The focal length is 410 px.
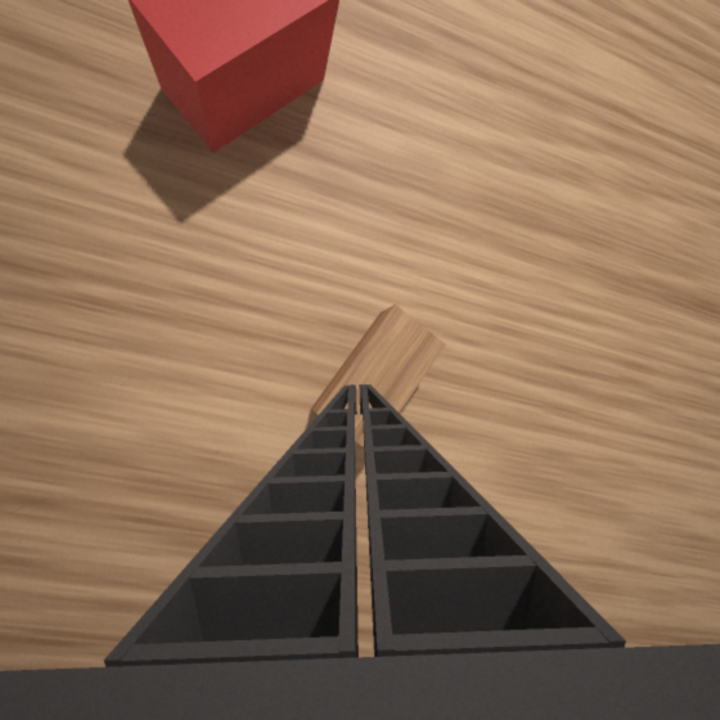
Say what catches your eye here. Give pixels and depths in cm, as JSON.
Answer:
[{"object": "block", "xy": [386, 363], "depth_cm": 21.8}]

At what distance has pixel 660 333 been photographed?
0.973ft

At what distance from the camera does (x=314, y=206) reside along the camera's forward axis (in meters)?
0.243

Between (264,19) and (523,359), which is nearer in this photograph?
(264,19)

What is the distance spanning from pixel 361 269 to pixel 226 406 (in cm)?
11.3

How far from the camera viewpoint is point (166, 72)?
0.648 feet

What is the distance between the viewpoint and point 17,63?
21.0cm

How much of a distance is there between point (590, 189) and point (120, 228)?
30.3 centimetres

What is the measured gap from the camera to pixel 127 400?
0.712 feet

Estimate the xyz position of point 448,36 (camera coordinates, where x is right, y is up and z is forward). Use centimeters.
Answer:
(5.7, 21.0, 26.5)

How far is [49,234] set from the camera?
0.211m

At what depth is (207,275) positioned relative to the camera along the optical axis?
0.228m

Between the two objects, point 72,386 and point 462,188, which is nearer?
point 72,386

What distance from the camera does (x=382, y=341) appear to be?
0.218 m

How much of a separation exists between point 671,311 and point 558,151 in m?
0.143

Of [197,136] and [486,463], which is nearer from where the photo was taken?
[197,136]

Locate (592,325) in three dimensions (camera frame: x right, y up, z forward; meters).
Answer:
(0.161, 0.024, 0.284)

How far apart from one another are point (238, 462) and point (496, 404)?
0.164m
